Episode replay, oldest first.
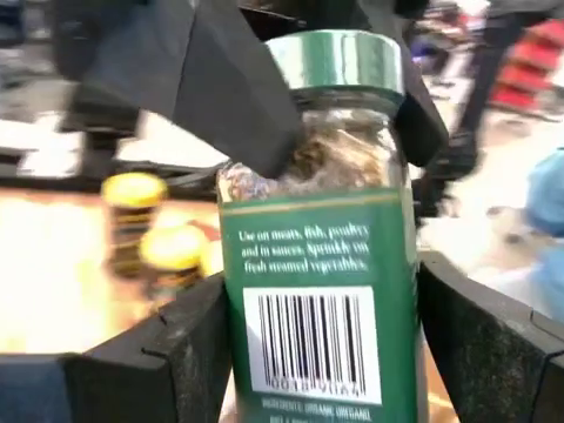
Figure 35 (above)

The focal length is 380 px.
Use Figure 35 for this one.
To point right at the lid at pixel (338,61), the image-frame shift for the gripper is up.
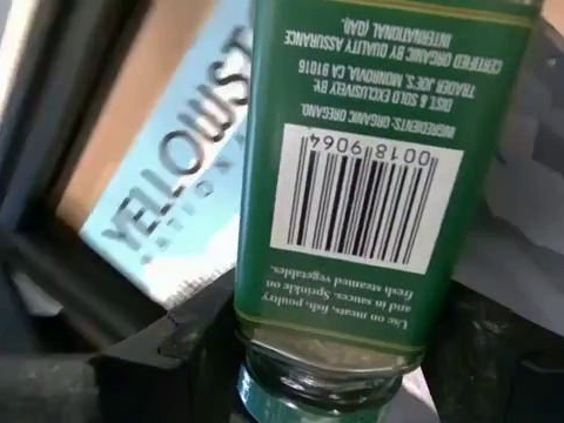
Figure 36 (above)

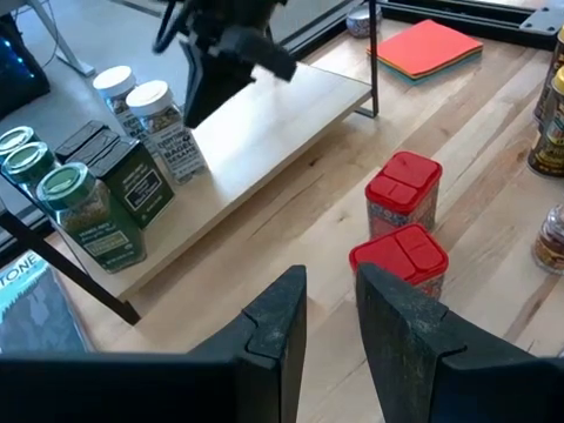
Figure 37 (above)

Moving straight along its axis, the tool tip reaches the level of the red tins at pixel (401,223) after 8.3 in.
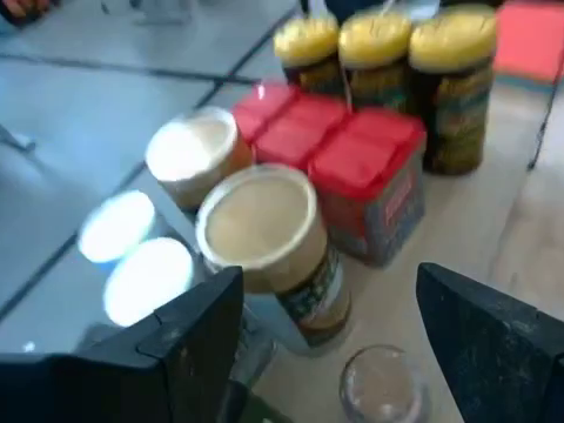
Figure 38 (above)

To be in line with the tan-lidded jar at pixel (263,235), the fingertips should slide 0.9 in left.
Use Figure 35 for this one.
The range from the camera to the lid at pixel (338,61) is 3.1 in.
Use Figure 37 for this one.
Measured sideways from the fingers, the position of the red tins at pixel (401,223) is 3.3 in right.
